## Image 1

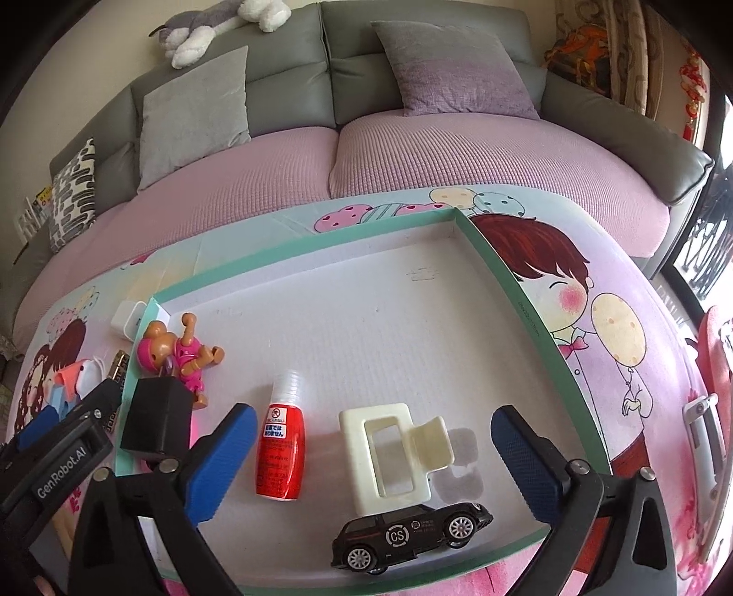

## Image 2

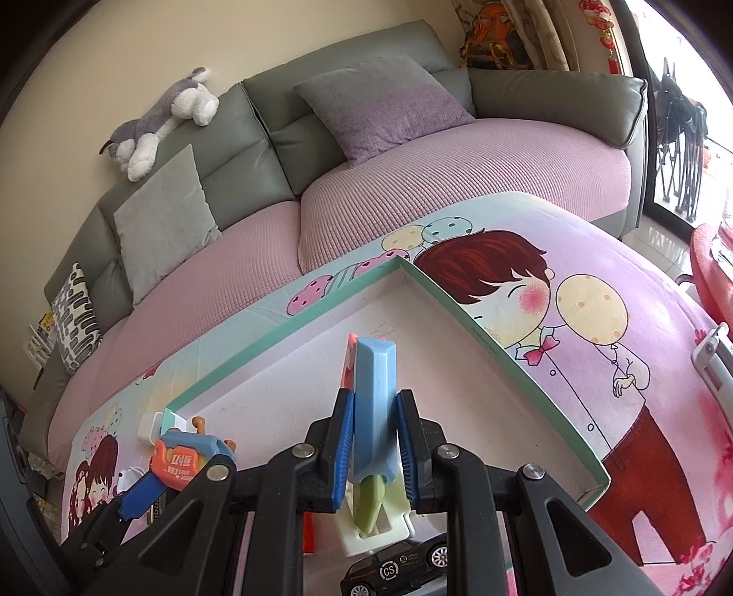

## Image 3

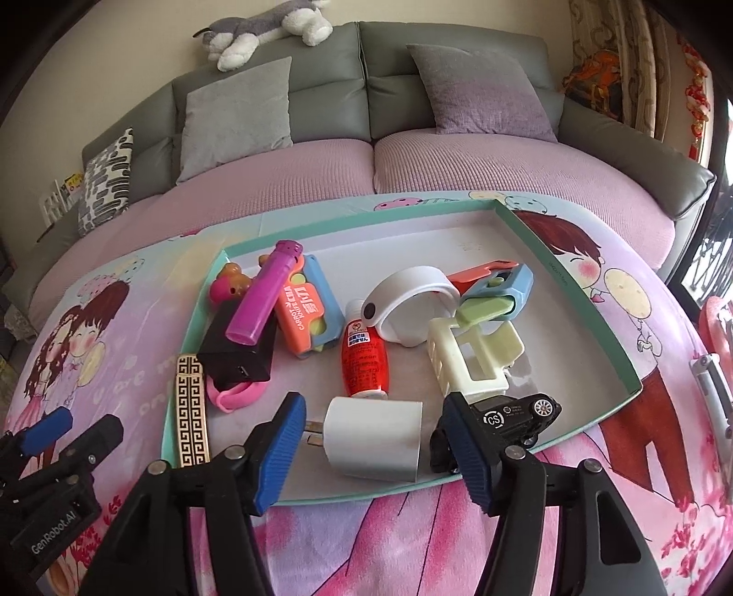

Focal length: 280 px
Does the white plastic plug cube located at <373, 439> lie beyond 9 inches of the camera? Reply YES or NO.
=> NO
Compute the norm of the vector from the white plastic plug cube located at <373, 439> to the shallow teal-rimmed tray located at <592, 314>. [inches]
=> 6.7 inches
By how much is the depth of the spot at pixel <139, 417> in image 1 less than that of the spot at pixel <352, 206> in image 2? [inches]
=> 13.1 inches
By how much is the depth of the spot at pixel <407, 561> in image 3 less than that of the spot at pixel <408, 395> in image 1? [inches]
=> 2.3 inches
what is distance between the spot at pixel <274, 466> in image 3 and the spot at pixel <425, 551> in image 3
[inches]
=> 3.7 inches
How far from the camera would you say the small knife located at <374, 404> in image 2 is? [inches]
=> 4.3 inches
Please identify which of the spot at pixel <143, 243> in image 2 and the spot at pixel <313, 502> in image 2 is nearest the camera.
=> the spot at pixel <313, 502> in image 2
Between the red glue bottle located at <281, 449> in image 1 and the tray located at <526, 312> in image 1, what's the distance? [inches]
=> 6.4 inches
